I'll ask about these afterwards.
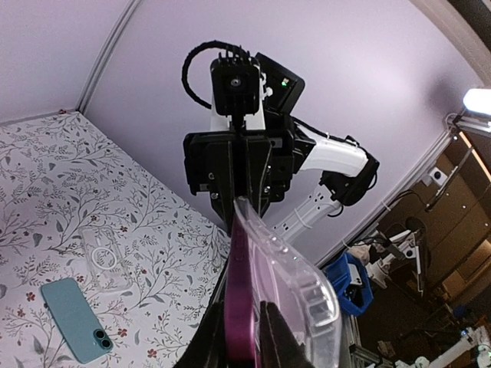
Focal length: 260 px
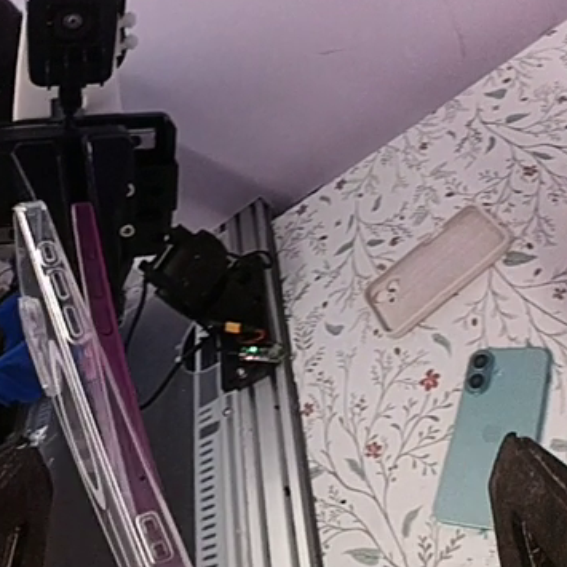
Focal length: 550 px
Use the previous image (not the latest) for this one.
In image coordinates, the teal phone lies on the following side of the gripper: left.
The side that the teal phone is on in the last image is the right.
